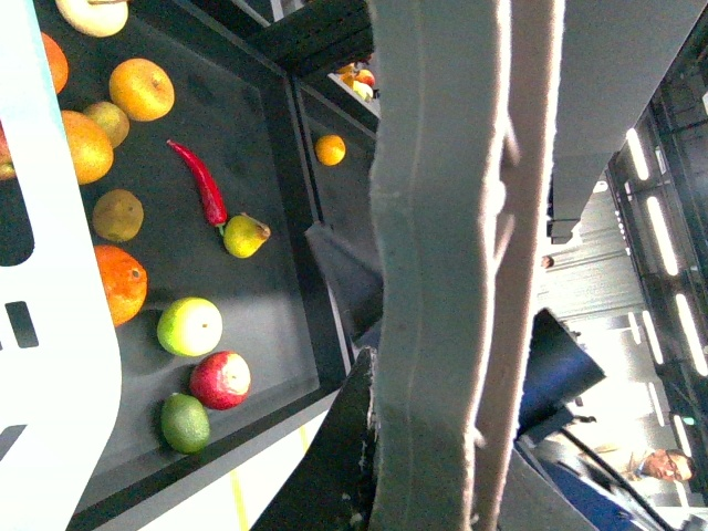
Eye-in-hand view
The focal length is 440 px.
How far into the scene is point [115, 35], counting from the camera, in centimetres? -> 63.0 centimetres.
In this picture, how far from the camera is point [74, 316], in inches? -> 7.5 inches.
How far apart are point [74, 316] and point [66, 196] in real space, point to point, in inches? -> 2.0 inches.
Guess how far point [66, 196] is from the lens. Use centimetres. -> 18.4 centimetres.
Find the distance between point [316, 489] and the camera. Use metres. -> 0.061 metres.
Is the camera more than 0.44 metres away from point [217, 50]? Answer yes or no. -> Yes.
